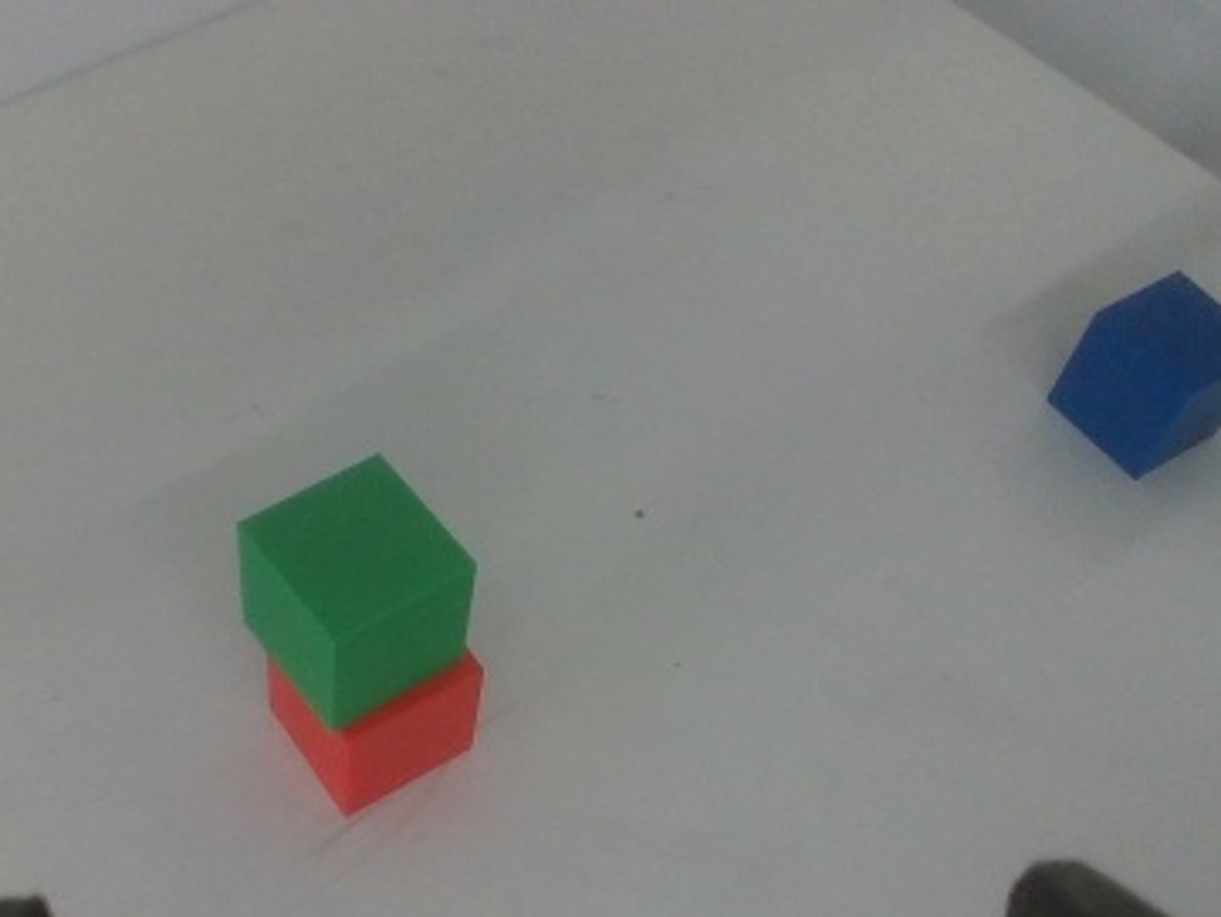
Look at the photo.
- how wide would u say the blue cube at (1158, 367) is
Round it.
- About 7 cm.
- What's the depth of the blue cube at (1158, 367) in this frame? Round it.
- About 60 cm.
